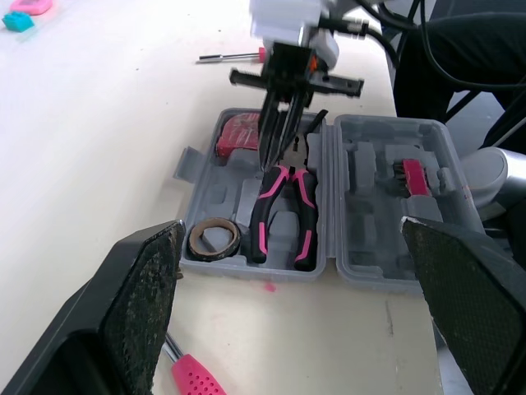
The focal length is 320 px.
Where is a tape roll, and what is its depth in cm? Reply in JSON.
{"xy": [203, 255], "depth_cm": 24.8}
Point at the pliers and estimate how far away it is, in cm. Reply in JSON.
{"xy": [291, 166], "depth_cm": 31.5}
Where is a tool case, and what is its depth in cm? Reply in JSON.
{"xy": [362, 205], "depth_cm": 28.8}
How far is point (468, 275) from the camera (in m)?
0.07
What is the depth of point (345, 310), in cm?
23.6
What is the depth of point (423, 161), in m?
0.31
